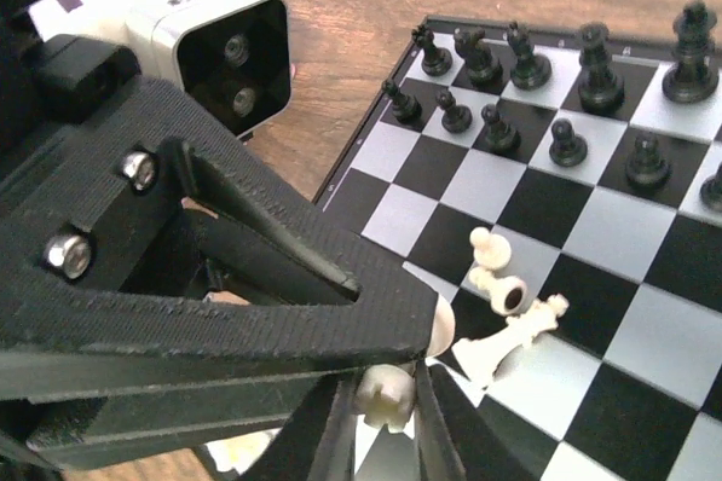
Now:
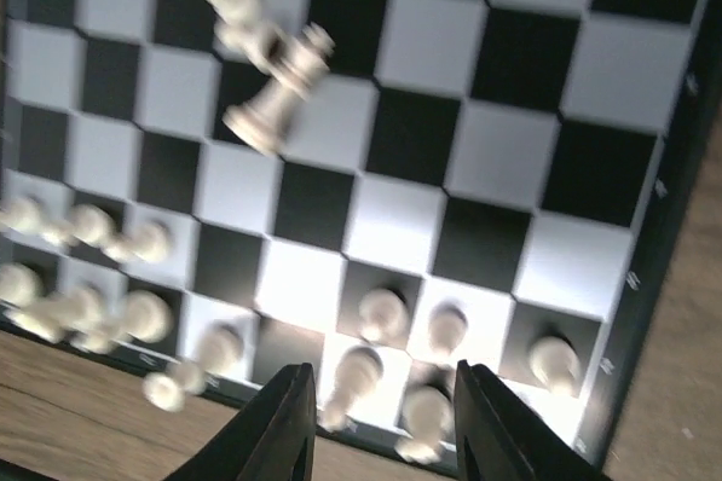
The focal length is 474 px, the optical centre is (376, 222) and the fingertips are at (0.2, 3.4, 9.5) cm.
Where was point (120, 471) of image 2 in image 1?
out of view
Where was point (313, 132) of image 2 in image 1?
[521, 374]
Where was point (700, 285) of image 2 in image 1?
out of view
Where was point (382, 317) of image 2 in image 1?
out of view
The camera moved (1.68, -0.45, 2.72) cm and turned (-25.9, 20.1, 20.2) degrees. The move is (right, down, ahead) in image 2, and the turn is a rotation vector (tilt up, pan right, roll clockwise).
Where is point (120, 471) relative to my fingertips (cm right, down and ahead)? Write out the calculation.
Same point in image 1: out of view, so can't triangulate
Depth ≈ 24.0 cm
Right of the camera ≈ -13.2 cm
Down from the camera ≈ 12.9 cm
From the fingertips = (right, down, depth) - fingertips = (-13.2, 12.9, 24.0) - (0.2, 3.4, 9.5) = (-13.4, 9.5, 14.5) cm
Would the fingertips close on that exact spot? no
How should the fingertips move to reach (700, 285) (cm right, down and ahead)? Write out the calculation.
Same point in image 1: out of view, so can't triangulate
Depth ≈ 16.8 cm
Right of the camera ≈ 11.7 cm
Down from the camera ≈ 2.3 cm
From the fingertips = (right, down, depth) - fingertips = (11.7, 2.3, 16.8) - (0.2, 3.4, 9.5) = (11.5, -1.1, 7.3) cm
Would the fingertips close on that exact spot? no
